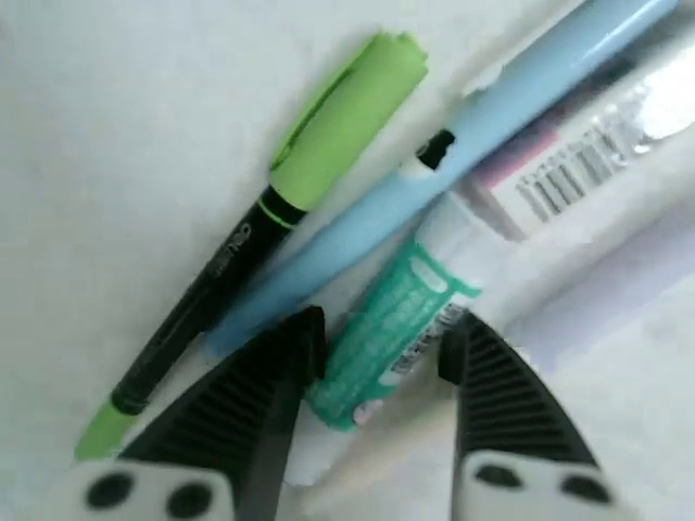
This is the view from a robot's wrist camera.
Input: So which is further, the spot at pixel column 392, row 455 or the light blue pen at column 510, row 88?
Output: The spot at pixel column 392, row 455.
